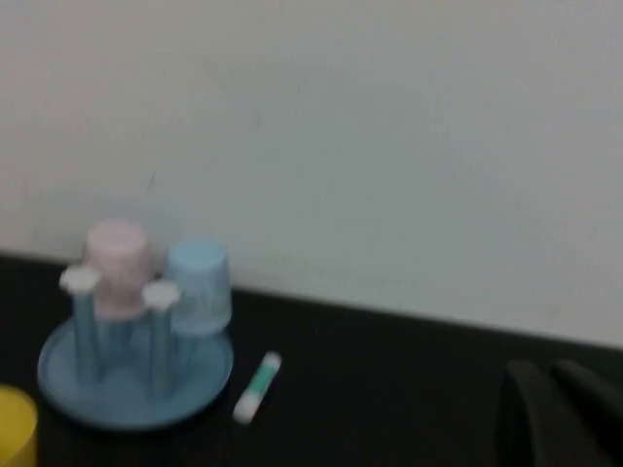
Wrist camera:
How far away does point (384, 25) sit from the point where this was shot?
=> 55.8 cm
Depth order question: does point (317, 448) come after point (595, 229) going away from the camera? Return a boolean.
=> False
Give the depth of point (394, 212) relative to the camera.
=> 65.7 cm
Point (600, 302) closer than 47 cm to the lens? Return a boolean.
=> False
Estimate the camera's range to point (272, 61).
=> 58.3 cm
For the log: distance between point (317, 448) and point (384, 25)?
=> 39.8 cm
